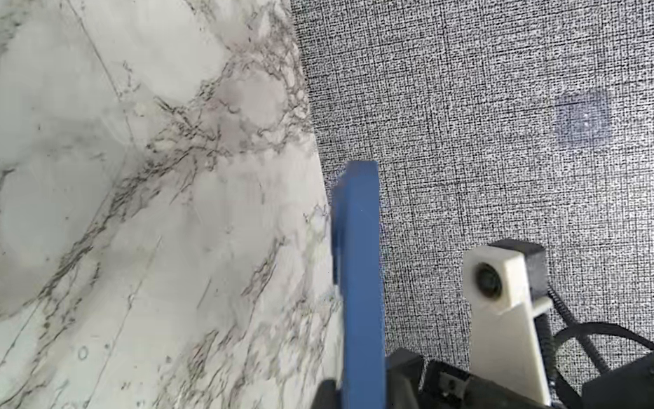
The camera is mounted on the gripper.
How far away from the viewer does the spot at (x=188, y=82) sit? Roughly is fine. Tell me briefly. Depth: 13 inches.
How far away from the viewer does the spot at (x=632, y=273) sit? Roughly is fine. Tell me briefly. Depth: 25 inches.
How far away from the viewer does the spot at (x=266, y=81) sit? Roughly is fine. Tell me briefly. Depth: 18 inches.
How far away from the viewer does the spot at (x=182, y=121) sit? Roughly is fine. Tell me briefly. Depth: 13 inches.
